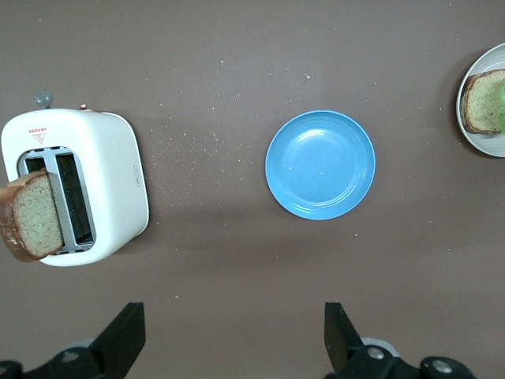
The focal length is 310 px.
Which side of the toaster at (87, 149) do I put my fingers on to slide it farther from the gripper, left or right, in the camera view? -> right
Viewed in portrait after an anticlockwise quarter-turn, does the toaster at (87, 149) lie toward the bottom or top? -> bottom
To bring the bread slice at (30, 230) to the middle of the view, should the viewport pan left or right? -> left
